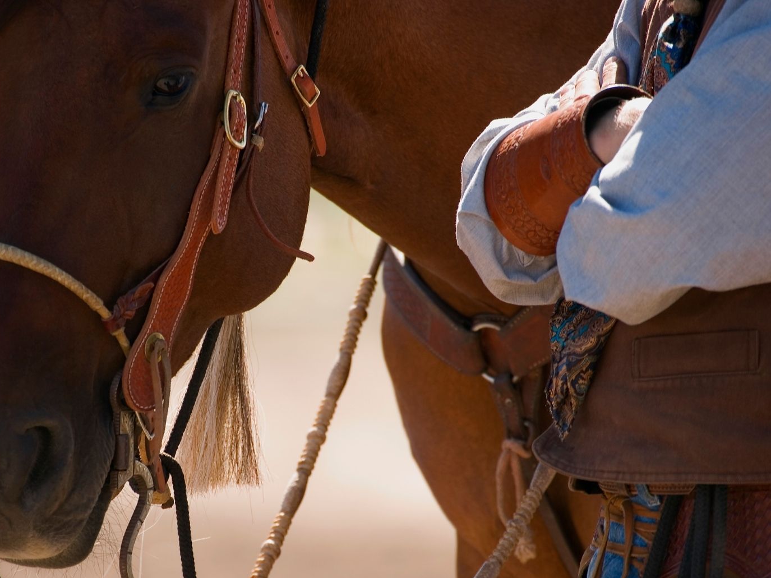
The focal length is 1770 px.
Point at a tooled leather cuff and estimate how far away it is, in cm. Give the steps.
Location: (546, 171)
Endpoints: (503, 235), (611, 85)
Span in the image = √((611 − 503)² + (235 − 85)²) = 185 px
Physical span ≈ 15.0 cm
Distance from the camera = focal length × physical span ÷ span in the image = 1770 × 15.0 ÷ 185 = 143.5 cm
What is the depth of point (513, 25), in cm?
177.6
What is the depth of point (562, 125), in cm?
141.6
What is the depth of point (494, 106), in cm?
178.4
